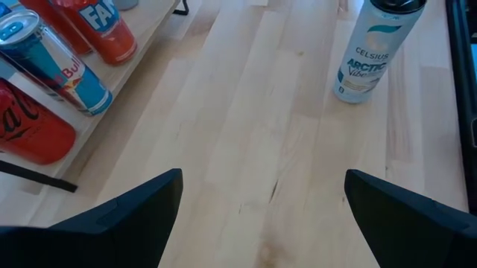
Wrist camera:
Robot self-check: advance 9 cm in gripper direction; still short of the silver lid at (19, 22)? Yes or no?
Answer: Yes.
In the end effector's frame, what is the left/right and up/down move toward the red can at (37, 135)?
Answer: Left: 24.7 cm and down: 3.8 cm.
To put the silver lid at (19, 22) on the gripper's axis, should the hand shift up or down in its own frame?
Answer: Up.
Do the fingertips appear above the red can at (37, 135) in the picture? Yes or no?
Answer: No.
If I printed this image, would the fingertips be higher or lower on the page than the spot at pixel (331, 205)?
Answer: Higher.
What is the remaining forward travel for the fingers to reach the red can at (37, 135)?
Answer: 16.4 cm.
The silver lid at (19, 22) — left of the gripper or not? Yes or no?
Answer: Yes.
